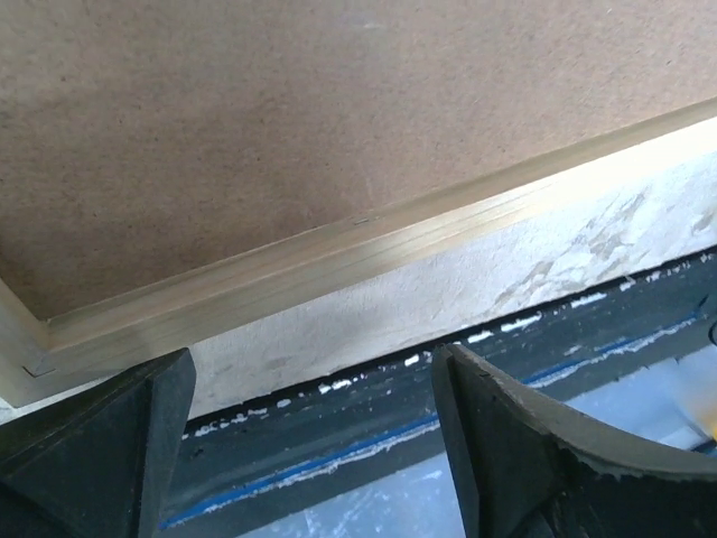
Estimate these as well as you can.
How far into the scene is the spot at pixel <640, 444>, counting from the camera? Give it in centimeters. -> Looks like 7.6 cm.
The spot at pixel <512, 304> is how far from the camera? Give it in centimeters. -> The camera is 21.7 cm from the spot at pixel <512, 304>.
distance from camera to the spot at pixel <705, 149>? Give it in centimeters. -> Roughly 17.0 cm.
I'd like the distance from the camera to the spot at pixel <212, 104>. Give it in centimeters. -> The depth is 9.4 cm.
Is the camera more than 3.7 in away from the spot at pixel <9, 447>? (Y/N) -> N
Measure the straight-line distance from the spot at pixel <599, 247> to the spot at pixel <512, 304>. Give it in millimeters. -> It's about 46 mm.
